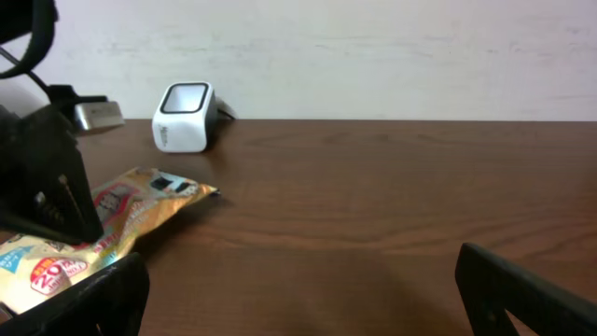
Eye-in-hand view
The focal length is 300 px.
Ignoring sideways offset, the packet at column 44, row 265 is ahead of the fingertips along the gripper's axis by 12.9 centimeters.
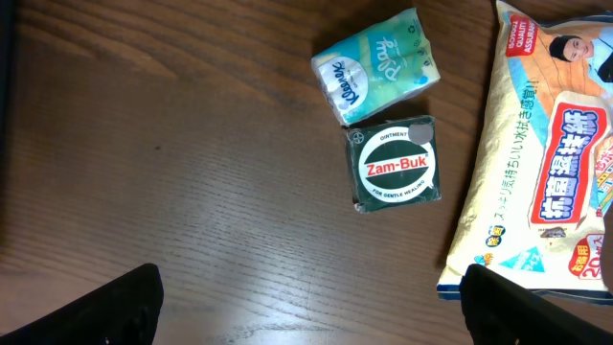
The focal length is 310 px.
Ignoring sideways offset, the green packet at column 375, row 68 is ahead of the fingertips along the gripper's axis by 14.2 centimeters.
